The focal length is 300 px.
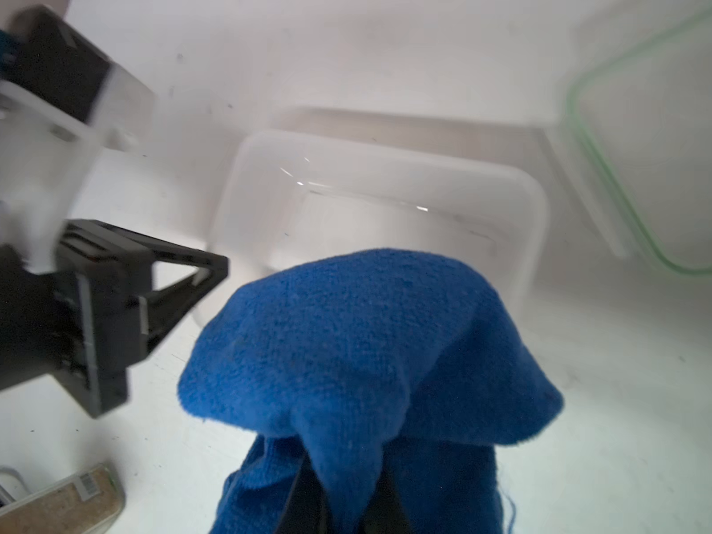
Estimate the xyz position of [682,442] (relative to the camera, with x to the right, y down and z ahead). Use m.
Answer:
(0.186, 0.094, 0.184)

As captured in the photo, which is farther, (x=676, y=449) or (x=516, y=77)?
(x=516, y=77)

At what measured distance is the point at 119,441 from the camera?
28.4cm

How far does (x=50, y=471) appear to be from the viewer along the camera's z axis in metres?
0.303

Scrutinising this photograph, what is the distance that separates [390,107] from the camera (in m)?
0.250

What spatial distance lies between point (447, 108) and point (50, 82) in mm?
235

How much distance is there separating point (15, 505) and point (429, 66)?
464 millimetres

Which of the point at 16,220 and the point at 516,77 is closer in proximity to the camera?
the point at 16,220

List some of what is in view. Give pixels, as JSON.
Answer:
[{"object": "blue cloth", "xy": [368, 342]}]

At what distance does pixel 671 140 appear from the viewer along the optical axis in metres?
0.201

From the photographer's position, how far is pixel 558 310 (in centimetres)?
20.5

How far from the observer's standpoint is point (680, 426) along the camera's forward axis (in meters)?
0.185

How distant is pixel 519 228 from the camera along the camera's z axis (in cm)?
21.6

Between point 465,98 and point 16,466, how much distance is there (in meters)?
0.581

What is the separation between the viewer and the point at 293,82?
0.912 feet

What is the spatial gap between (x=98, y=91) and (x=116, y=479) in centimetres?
33.3

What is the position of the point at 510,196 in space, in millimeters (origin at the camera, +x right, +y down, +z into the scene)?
(109, -47, 220)

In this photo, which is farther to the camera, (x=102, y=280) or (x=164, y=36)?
(x=164, y=36)
